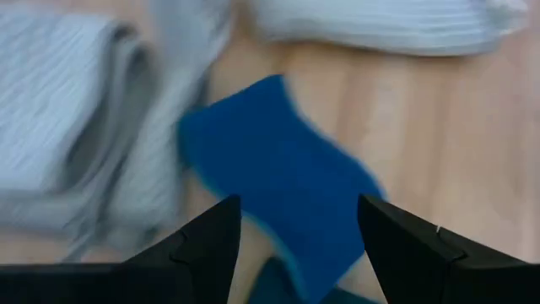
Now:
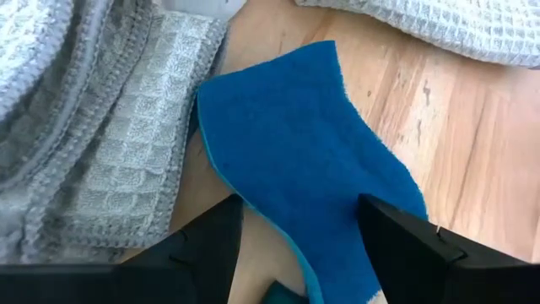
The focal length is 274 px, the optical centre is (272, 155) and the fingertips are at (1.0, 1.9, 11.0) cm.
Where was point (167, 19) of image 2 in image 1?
[159, 79]
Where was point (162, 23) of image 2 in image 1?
[156, 81]
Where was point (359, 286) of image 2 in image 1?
[336, 262]
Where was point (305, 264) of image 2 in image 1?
[284, 251]
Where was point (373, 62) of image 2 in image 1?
[335, 75]
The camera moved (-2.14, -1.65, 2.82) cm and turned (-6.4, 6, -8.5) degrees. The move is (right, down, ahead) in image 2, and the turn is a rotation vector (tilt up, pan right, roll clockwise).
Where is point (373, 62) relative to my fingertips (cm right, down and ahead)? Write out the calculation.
In image 1: (335, 75)
Lens distortion: small
With the camera's turn undone = (335, 75) rotated by (6.4, -6, 8.5) degrees = (321, 51)
Disparity in x = 321 - 373 = -52 px
Pixels from centre = 321 - 272 = 49 px
Depth = (focal length * move right - pixels from centre * move ahead) / disparity = (274 * (-2.14) - 49 * 2.82) / (-52) = (-586.36 - 138.18) / (-52) = -724.54 / (-52) = 13.9 cm
Right of the camera = (x - centre x) * depth / focal length = (373 - 272) * 13.9 / 274 = 5.1 cm
Down from the camera = (y - centre y) * depth / focal length = (62 - 155) * 13.9 / 274 = -4.7 cm
From the fingertips = (right, down, depth) - fingertips = (5.1, -4.7, 13.9) - (1.0, 1.9, 11.0) = (4.1, -6.6, 2.9) cm
Between the fingers? no
